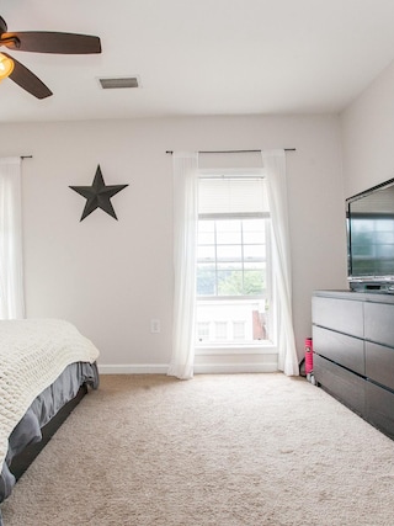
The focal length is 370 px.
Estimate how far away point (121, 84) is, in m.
3.053
